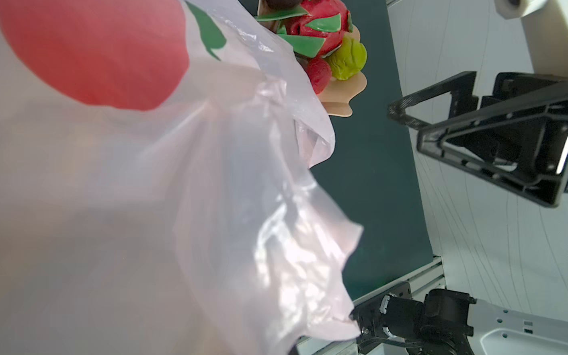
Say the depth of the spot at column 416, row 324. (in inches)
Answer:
18 in
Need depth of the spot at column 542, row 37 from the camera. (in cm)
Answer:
19 cm
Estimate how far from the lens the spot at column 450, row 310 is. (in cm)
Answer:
43 cm
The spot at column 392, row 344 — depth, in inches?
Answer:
20 in
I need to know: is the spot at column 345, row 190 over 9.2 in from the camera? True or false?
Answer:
true
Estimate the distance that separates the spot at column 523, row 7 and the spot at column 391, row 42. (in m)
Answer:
0.61 m
